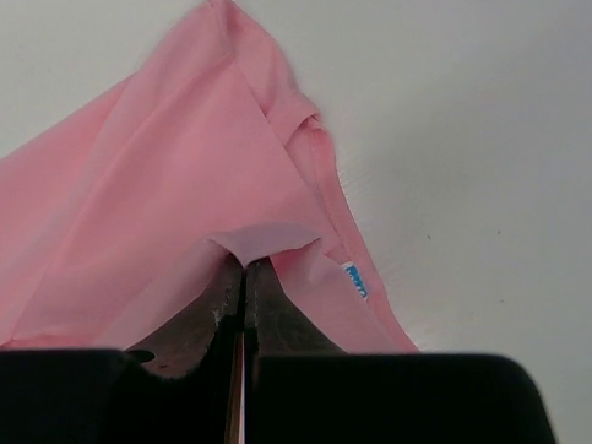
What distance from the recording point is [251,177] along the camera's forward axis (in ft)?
0.87

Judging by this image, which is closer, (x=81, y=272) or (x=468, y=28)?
(x=81, y=272)

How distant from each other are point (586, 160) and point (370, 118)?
0.435ft

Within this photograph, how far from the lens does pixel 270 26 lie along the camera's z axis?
0.894 feet

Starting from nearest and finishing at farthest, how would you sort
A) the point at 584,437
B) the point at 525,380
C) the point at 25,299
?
the point at 525,380, the point at 25,299, the point at 584,437

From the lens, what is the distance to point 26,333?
240 mm

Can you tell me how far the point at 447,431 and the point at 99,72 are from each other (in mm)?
272

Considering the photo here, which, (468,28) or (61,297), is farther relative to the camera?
(468,28)

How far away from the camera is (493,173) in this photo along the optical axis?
0.29 m

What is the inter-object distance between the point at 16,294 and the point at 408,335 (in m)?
0.21

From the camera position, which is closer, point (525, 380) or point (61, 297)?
point (525, 380)

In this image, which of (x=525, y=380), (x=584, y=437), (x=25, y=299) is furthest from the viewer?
(x=584, y=437)

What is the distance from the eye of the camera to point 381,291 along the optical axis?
0.890ft

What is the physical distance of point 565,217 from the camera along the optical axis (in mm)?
290

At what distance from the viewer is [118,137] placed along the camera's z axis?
25.4 cm

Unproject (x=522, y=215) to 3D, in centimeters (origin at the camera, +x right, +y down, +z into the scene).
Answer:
(13.0, -0.4, 28.6)

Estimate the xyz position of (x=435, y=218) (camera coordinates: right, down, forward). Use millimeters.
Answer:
(78, -2, 279)

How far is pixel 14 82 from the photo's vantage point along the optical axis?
0.25 metres

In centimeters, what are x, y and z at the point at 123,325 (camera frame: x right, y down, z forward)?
(-8.6, 5.2, 23.9)

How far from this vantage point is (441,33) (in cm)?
28.7

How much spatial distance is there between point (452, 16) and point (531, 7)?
51 mm

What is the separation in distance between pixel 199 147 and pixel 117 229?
0.204 feet

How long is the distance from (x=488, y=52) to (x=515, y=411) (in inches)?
11.81
